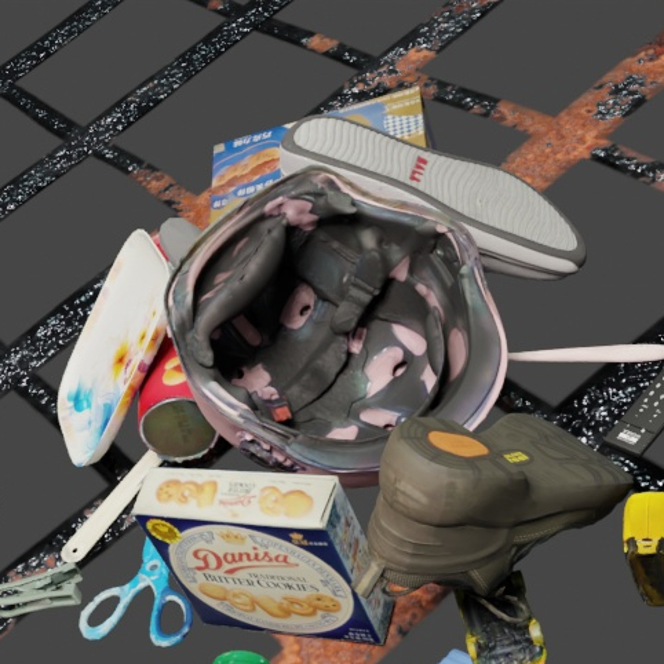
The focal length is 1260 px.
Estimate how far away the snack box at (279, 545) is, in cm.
86.8
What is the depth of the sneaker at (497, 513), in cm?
81.8
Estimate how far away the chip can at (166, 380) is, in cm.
108.5
